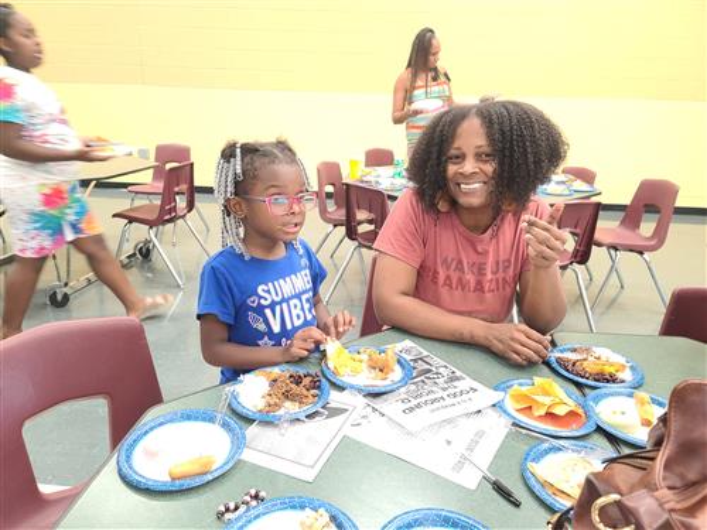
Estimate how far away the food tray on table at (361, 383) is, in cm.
116.6
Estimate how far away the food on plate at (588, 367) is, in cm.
123.7
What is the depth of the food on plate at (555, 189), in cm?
359.8
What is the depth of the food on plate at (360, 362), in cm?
118.7
